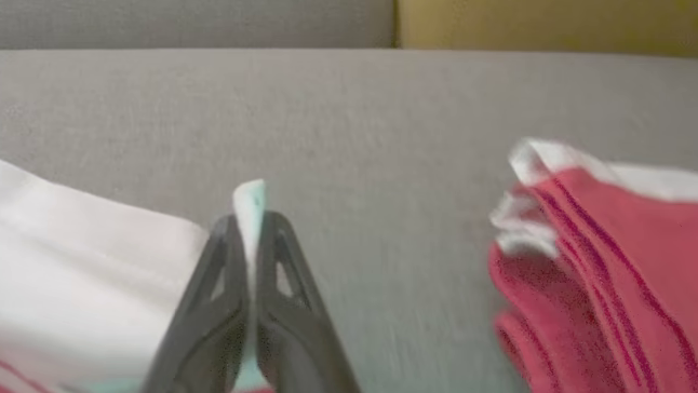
> Which object has the greater depth, the surface at [197, 336] or the surface at [533, 98]?
The surface at [533, 98].
> The surface at [559, 37] or the surface at [258, 172], which one's closer?
The surface at [258, 172].
> How far from the camera would you say the surface at [205, 82] is?
~28.9 cm.
> For this image, determine the depth of the surface at [321, 208].
~22.9 cm.
